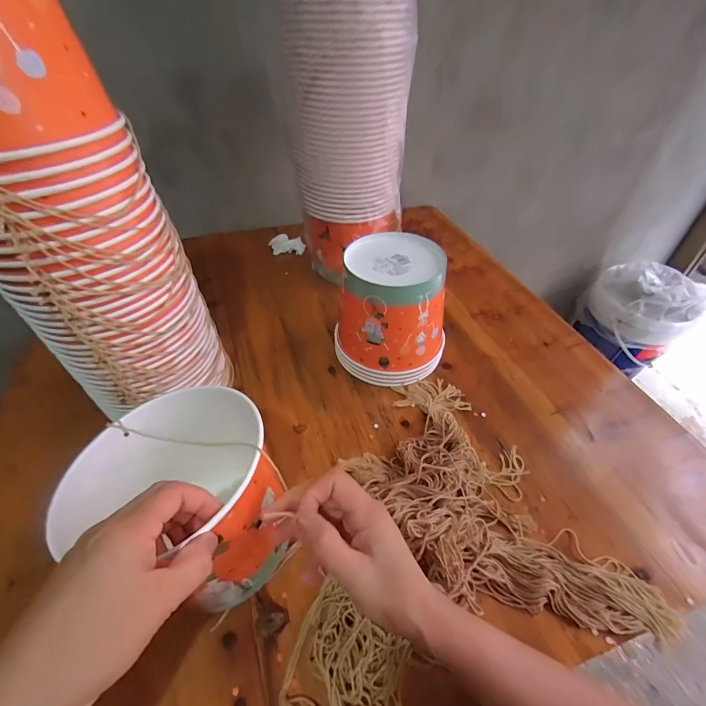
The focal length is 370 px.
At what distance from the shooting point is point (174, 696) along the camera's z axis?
0.300 metres

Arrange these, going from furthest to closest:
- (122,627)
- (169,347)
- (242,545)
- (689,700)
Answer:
1. (689,700)
2. (169,347)
3. (242,545)
4. (122,627)

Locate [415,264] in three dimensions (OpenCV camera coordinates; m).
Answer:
(0.080, -0.114, 0.470)

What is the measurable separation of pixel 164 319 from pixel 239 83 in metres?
0.544

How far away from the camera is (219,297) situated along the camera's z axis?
65.2cm

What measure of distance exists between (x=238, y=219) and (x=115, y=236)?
0.515 metres

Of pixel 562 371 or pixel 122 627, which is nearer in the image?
pixel 122 627

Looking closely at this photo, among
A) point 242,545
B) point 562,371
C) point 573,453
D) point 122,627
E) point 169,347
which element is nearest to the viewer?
point 122,627

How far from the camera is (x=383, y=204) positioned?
0.577 m

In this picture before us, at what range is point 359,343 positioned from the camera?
49.3 centimetres

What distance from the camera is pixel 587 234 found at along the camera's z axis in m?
1.147

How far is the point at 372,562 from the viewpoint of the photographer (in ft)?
0.798

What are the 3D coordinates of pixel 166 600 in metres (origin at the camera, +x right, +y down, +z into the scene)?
(-0.099, 0.131, 0.194)

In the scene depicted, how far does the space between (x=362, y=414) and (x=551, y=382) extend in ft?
0.892

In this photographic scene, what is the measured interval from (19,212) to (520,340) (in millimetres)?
599

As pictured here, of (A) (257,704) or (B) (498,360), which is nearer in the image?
(A) (257,704)

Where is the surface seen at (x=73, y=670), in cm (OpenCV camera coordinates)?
(-12.4, 14.0, 16.2)

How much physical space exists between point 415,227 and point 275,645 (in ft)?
2.610

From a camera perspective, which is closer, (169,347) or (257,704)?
(257,704)

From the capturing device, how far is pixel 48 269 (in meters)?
0.300

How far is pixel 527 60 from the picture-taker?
78.5cm

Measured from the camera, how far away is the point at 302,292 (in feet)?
2.204

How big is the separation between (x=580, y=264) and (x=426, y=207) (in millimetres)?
631
